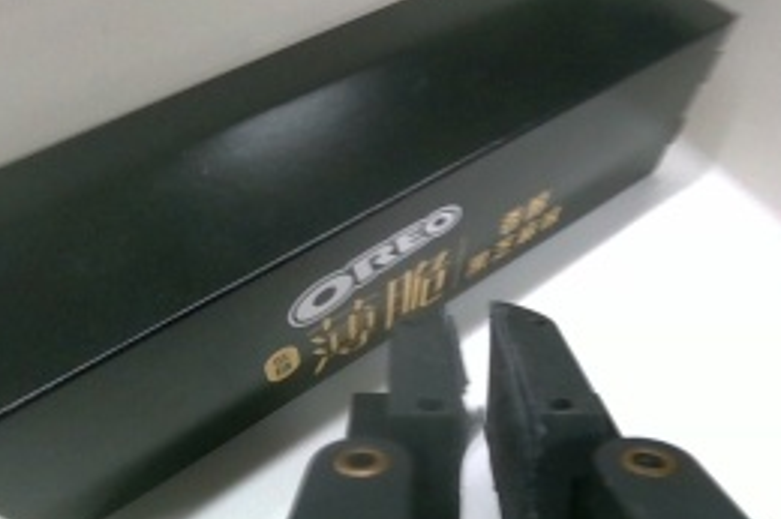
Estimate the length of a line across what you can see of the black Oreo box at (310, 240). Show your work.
True size ~ 6.9 cm
Endpoints: (240, 71), (358, 356)
Size in the image = sqrt((358 - 240)**2 + (356 - 71)**2) = 308 px
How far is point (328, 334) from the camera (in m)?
0.143
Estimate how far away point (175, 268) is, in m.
0.112
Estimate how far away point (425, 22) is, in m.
0.150
